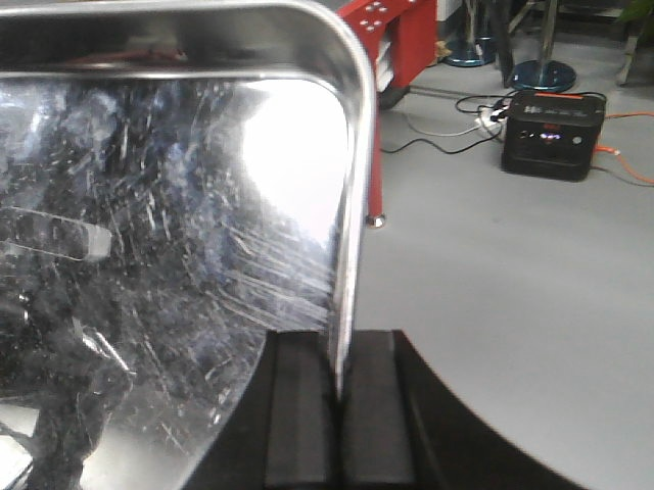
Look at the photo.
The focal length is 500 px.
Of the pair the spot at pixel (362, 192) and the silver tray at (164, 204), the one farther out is the silver tray at (164, 204).
